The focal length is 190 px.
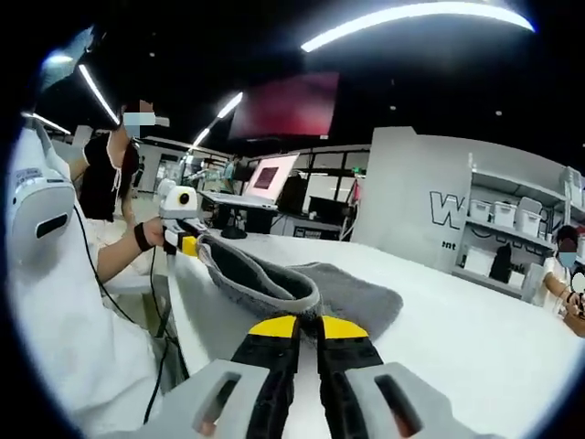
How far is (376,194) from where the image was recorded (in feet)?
9.654

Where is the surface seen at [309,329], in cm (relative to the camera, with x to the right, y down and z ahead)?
(0.4, 6.2, 10.7)

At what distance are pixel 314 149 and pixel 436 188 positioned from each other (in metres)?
3.274

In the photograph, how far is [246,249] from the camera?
0.549 meters

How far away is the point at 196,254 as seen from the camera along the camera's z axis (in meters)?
0.264

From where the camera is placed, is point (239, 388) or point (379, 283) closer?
point (239, 388)

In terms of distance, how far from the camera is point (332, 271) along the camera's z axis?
1.407ft

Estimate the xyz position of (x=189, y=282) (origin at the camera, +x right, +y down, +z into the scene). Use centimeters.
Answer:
(-18.8, 9.0, 27.3)

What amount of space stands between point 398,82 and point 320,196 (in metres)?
3.070

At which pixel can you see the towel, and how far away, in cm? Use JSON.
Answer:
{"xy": [352, 297], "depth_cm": 30.7}

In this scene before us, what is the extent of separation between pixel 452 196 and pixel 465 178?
361 millimetres

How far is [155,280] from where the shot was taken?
382 mm

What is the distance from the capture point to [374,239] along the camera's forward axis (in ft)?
9.508

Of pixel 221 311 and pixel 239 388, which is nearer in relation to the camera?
pixel 239 388

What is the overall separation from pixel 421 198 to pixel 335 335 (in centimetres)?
313.3

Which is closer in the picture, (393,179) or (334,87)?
(334,87)

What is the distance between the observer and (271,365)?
0.194 feet

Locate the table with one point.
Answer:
(475, 338)

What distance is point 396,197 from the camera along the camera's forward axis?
272.1 centimetres

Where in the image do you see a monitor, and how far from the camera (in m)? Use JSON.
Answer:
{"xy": [274, 174], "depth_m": 0.829}
